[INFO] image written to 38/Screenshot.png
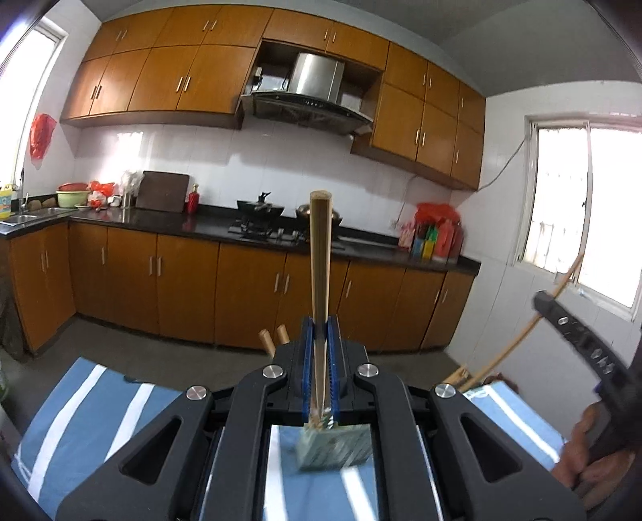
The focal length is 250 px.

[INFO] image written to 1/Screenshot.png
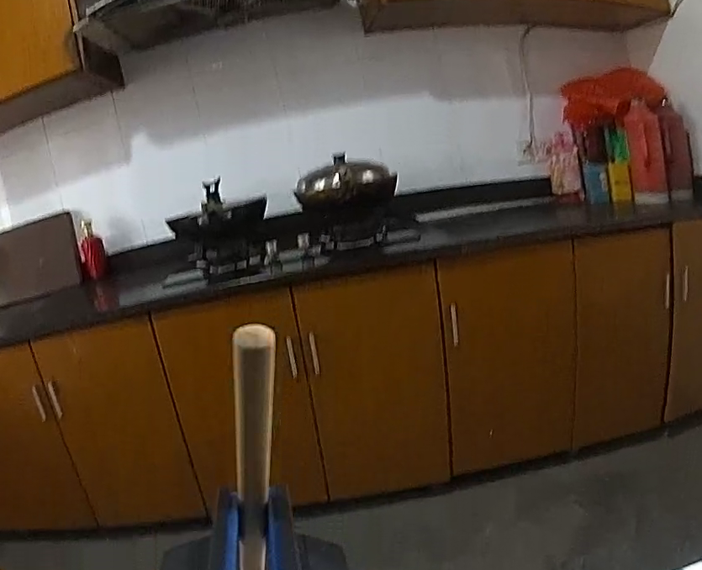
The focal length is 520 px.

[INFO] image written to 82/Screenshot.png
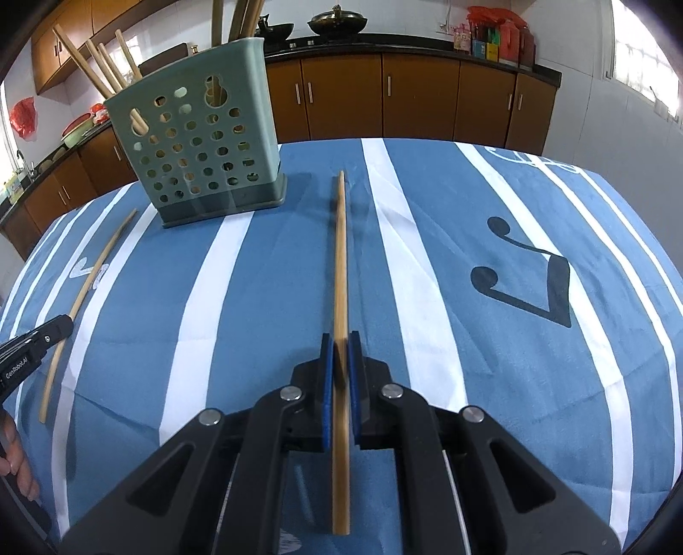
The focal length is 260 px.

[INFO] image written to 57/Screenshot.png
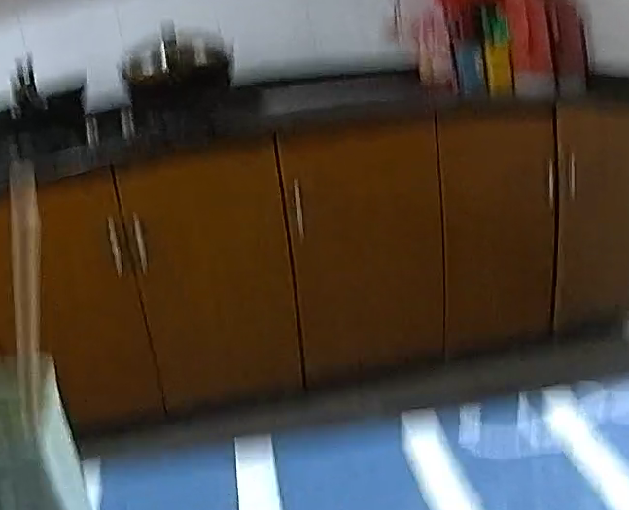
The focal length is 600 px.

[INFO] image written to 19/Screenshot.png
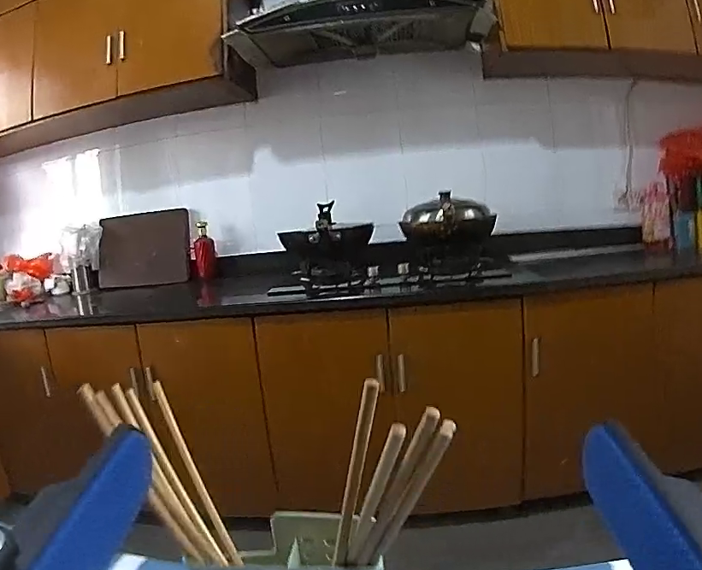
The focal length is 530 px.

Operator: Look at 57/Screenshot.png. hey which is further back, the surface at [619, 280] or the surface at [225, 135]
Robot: The surface at [619, 280]
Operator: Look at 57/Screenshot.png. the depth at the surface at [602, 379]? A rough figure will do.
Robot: 1.7 meters
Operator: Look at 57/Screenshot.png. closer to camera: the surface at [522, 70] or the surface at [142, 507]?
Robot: The surface at [142, 507]
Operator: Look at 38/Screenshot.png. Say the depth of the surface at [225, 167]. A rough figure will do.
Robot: 1.7 meters
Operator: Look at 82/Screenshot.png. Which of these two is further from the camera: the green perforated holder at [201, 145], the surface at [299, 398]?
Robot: The green perforated holder at [201, 145]
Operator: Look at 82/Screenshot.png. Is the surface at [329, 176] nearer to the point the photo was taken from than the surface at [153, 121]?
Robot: No
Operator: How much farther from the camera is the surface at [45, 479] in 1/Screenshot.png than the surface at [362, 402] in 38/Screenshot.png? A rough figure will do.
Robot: 1.3 meters
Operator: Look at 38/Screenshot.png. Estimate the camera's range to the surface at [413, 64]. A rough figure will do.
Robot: 1.4 meters
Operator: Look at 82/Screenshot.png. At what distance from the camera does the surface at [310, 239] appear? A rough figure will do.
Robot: 0.2 meters
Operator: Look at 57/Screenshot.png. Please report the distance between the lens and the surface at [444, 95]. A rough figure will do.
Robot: 1.6 meters
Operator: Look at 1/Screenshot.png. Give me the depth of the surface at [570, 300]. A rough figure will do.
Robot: 1.4 meters
